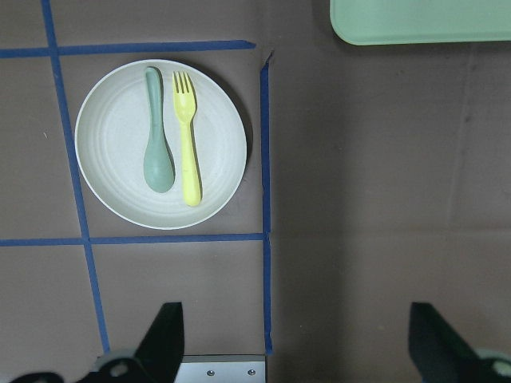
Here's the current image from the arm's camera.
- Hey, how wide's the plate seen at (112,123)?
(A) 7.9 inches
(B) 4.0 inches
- A
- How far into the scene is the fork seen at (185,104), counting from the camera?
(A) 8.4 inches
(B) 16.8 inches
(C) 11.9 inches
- B
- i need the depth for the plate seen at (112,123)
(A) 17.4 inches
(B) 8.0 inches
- A
